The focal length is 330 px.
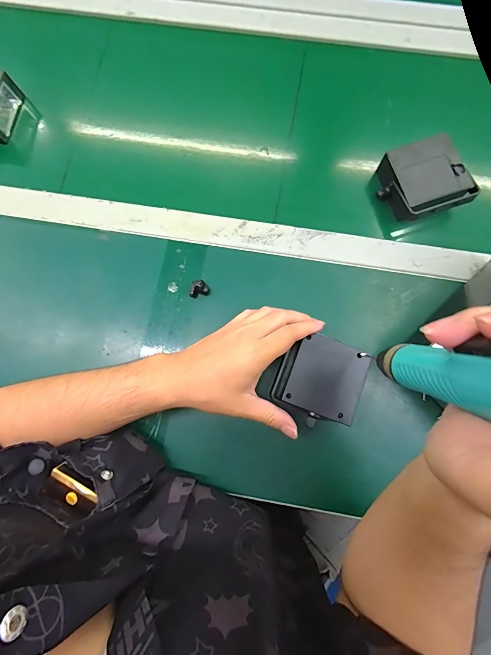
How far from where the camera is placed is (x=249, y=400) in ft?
1.11

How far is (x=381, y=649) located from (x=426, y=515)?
0.417ft

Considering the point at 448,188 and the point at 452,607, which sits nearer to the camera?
the point at 452,607

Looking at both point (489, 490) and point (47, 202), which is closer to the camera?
point (489, 490)

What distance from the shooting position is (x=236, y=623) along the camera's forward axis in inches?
9.47

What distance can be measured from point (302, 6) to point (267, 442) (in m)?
0.62

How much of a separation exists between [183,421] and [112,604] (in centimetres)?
19.6

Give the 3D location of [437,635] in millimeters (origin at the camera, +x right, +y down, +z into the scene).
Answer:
(139, 221, 241)

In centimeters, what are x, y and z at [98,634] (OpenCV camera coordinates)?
(-8.7, 18.2, 20.1)

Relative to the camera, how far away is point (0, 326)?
44.0cm

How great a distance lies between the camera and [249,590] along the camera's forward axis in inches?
10.33

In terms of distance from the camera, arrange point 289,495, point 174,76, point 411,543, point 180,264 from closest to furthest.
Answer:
point 411,543, point 289,495, point 180,264, point 174,76

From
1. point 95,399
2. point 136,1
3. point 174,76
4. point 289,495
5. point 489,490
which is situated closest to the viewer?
point 489,490

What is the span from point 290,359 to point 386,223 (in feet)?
0.82

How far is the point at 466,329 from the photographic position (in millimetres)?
158

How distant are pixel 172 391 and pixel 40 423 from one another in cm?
12.9

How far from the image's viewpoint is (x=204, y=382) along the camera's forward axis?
1.072 feet

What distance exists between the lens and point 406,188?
15.63 inches

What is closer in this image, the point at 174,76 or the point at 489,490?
the point at 489,490

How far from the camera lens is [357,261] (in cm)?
41.7

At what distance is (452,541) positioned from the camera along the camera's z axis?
195 mm

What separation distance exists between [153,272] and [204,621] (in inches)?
13.67

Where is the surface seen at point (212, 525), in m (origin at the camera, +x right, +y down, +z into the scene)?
(-0.032, 0.197, 0.333)
